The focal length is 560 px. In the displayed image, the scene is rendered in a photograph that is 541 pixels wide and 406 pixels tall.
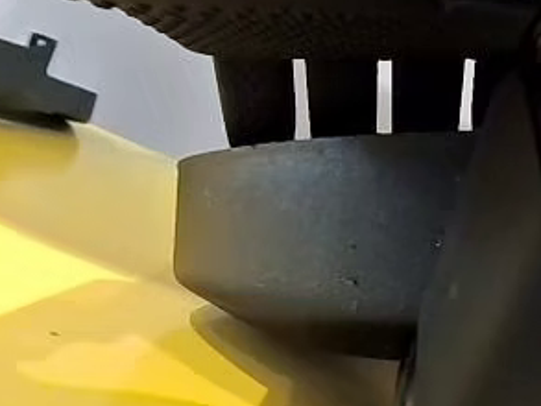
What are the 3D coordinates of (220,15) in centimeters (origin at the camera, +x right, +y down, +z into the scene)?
(-0.7, -2.6, 7.8)

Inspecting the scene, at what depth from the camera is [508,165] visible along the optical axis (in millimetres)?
68

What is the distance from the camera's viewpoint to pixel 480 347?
74mm

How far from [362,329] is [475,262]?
0.126 ft

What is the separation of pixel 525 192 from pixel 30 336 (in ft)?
0.36

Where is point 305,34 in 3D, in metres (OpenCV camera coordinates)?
(0.005, -0.025, 0.082)

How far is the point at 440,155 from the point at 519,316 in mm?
34

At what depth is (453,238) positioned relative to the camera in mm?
81

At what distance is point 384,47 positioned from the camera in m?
0.08

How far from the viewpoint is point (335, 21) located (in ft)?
0.24

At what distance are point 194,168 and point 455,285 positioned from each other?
71mm

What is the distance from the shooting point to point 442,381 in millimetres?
83

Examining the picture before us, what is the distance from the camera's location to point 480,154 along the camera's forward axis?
75 millimetres

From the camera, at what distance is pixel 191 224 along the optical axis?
134 mm

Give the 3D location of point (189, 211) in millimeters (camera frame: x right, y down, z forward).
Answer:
(-18, 2, 135)

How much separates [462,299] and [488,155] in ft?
0.07

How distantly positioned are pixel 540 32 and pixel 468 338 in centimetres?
4.3

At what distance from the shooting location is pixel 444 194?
9.3 cm
